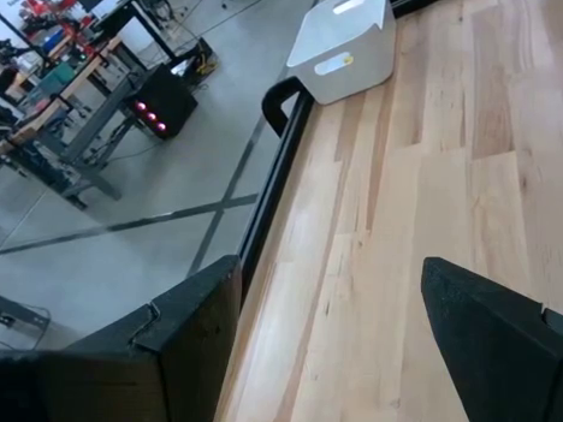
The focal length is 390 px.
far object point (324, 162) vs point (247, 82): point (247, 82)
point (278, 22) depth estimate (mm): 3987
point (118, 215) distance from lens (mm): 3125
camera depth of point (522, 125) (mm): 361
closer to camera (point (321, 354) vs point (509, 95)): point (321, 354)
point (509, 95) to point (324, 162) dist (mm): 222
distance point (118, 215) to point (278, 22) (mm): 2490
